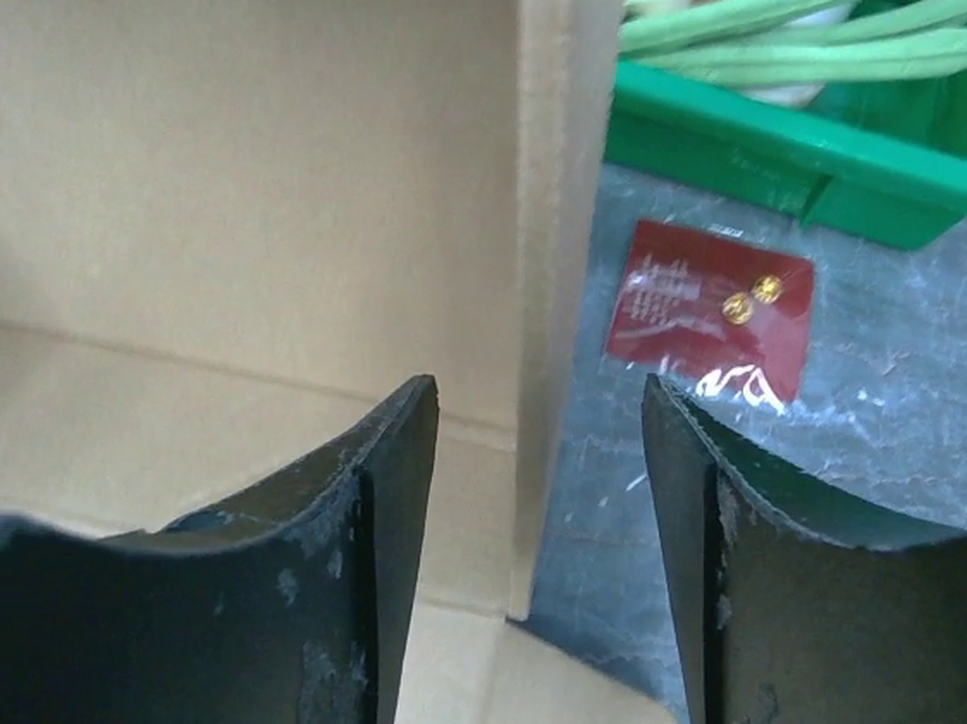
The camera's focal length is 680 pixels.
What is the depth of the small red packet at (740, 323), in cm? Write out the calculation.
Real size ≈ 7.1 cm
Edges: (620, 293), (807, 340)
Size in the image = √((807 - 620)² + (340 - 293)²) = 193 px
Distance = focal length · real size / size in the image = 680 · 7.1 / 193 = 25.0 cm
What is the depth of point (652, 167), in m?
0.267
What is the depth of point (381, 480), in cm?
10.2
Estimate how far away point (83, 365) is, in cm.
24.4
